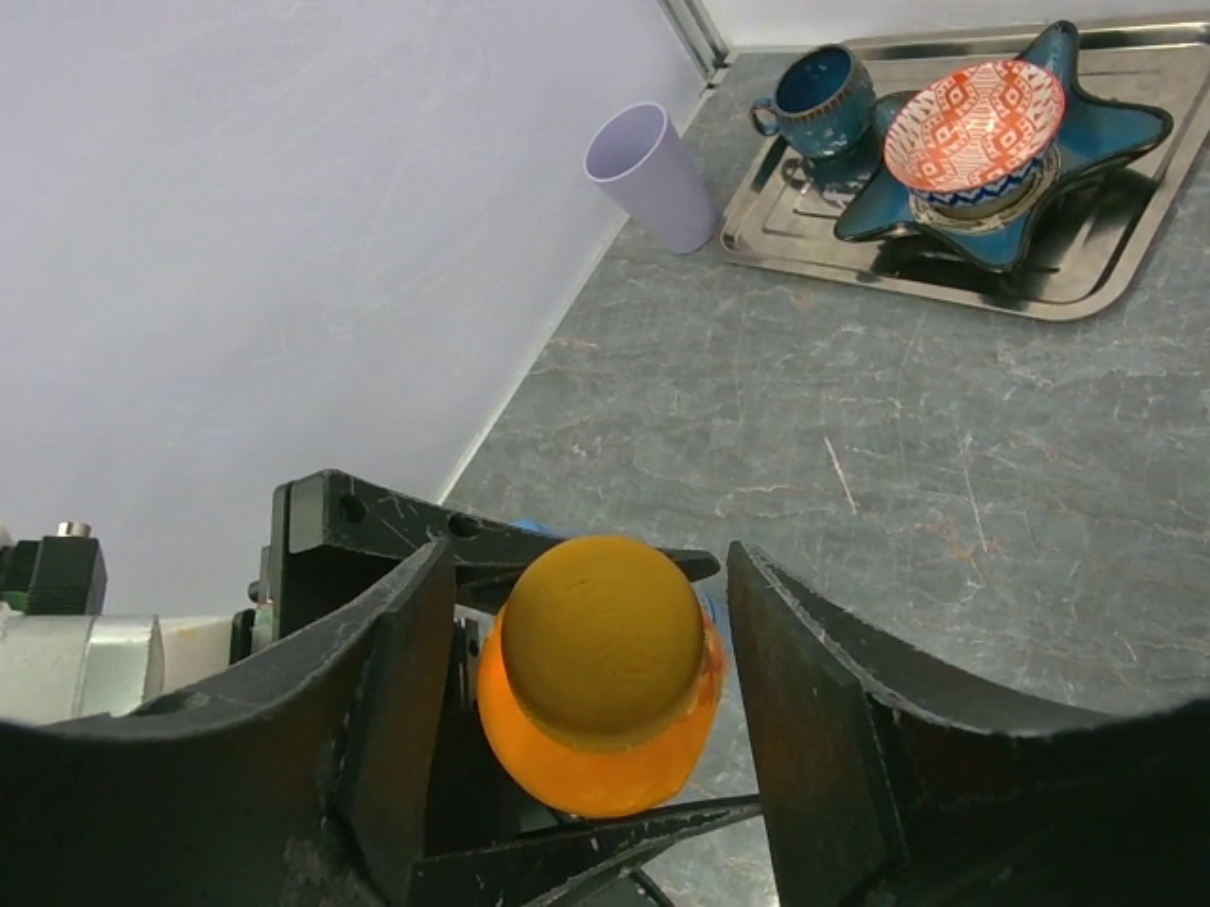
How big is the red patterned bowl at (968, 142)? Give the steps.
Physical size ≈ 12.3 cm
Edge pixels: (926, 199), (1025, 63)
Apparent size = √((1025 - 926)² + (199 - 63)²) = 168 px
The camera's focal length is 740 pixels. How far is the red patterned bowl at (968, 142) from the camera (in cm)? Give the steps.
Depth = focal length · physical size / apparent size = 740 · 12.3 / 168 = 54.2 cm
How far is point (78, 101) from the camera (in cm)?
53.6
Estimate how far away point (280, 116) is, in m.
0.62
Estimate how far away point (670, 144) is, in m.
0.64
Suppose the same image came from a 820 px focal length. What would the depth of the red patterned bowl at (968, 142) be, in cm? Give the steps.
Depth = focal length · physical size / apparent size = 820 · 12.3 / 168 = 60.0 cm
